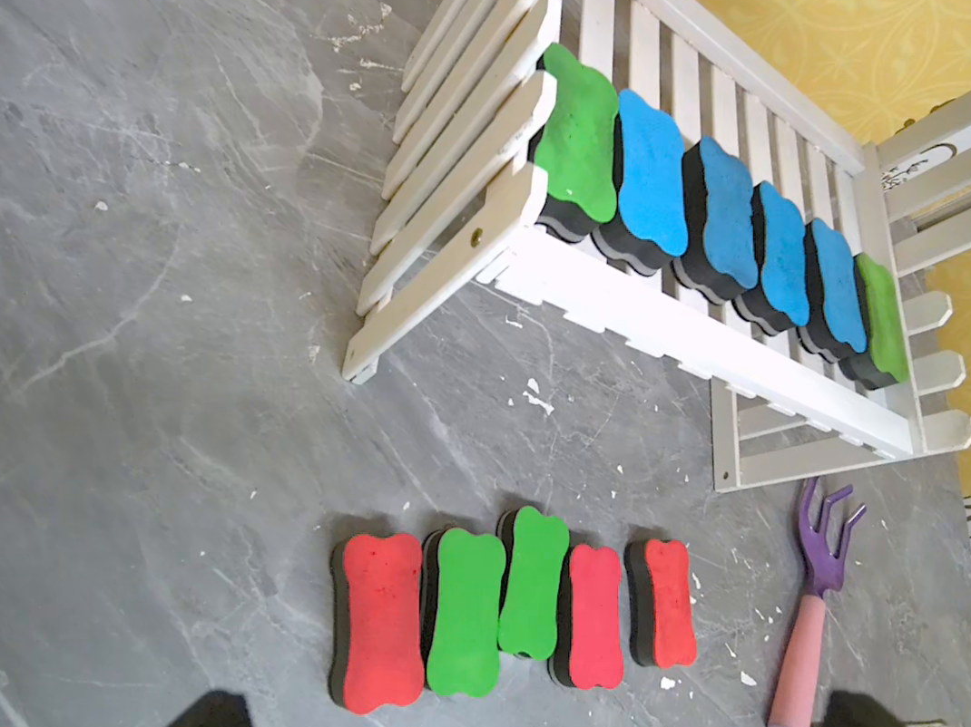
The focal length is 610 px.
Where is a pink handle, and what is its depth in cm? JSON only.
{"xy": [798, 681], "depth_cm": 42.6}
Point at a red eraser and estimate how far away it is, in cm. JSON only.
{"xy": [380, 665], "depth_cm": 26.8}
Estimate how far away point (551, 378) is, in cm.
39.6
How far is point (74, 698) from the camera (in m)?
0.225
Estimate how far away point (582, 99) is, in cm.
24.2
